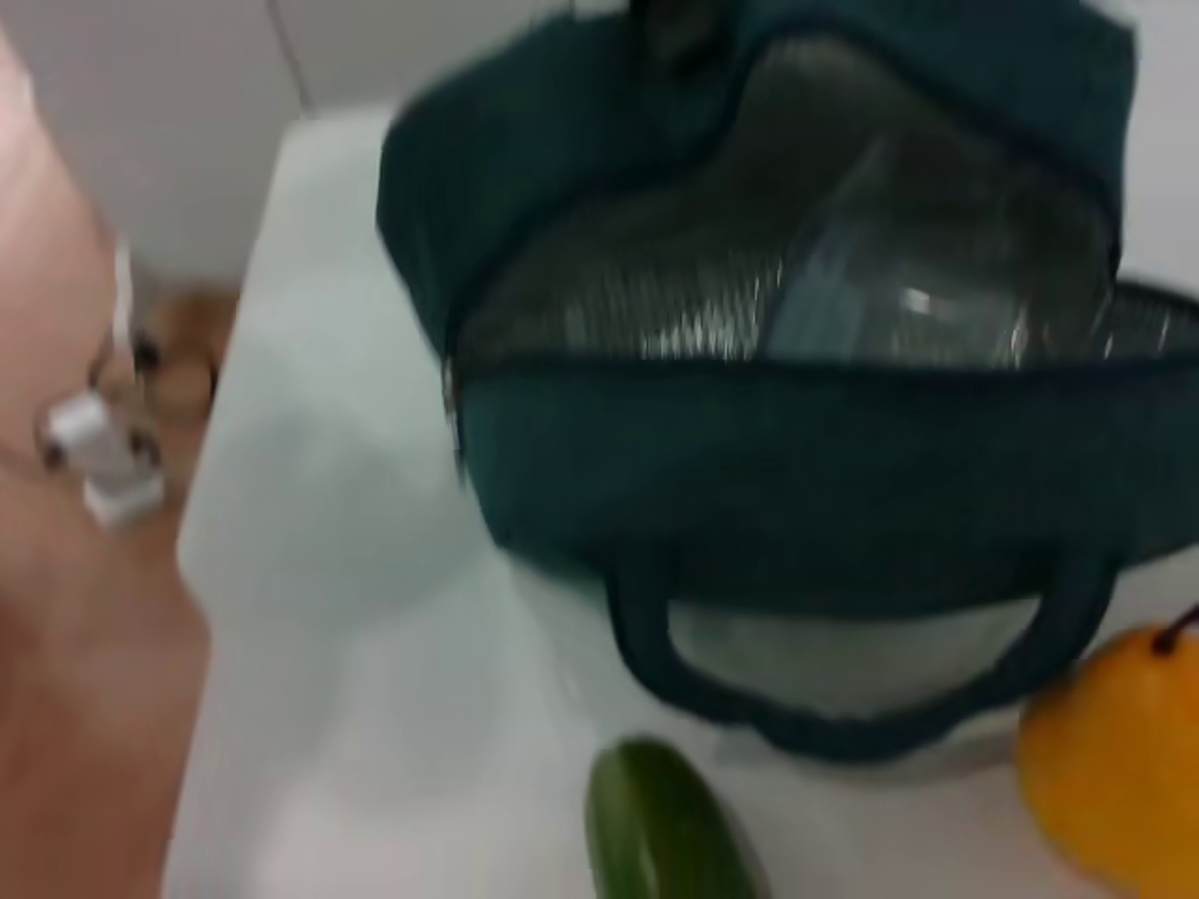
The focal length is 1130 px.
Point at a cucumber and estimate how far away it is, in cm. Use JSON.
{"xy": [667, 832], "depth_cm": 30.1}
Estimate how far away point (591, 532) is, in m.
0.273
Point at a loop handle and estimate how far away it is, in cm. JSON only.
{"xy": [843, 682], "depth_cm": 37.0}
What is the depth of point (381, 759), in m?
0.367
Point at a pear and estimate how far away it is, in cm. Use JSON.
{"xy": [1113, 768], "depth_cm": 29.6}
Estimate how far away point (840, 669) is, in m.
0.374
